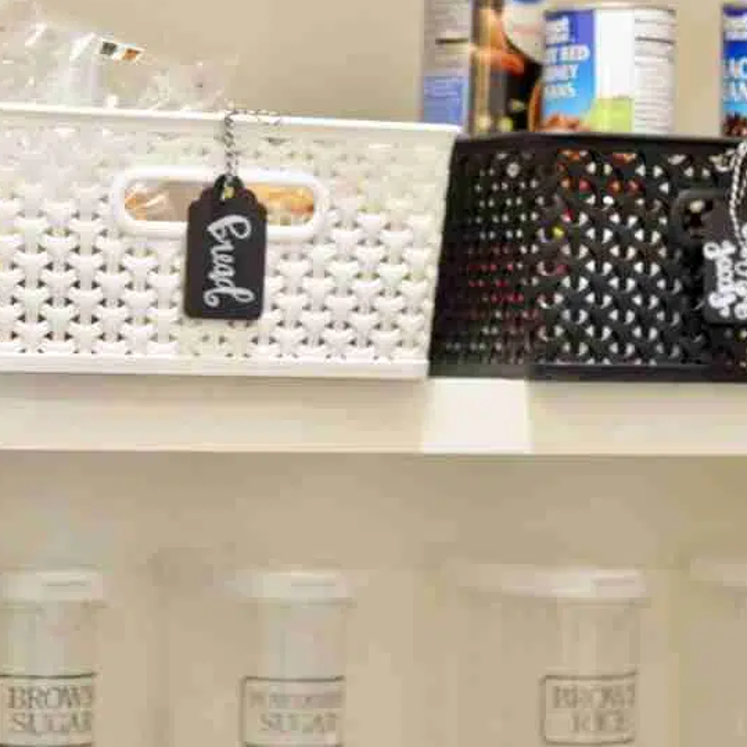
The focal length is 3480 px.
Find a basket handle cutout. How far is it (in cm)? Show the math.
Location: (183, 185)
Edges: (111, 198), (329, 201)
Apparent span = sqrt((329 - 111)^2 + (201 - 198)^2) = 218 px
Actual span: about 11.8 cm
Depth = focal length * actual span / apparent span = 3480 * 11.8 / 218 = 188.4 cm
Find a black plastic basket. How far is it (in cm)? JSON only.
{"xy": [640, 264], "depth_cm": 195.5}
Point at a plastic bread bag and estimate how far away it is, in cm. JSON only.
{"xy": [58, 51], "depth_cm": 191.5}
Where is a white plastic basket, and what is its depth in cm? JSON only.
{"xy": [114, 273], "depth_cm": 184.6}
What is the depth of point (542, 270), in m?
1.94
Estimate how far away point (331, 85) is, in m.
2.21
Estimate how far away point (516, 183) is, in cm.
196.6
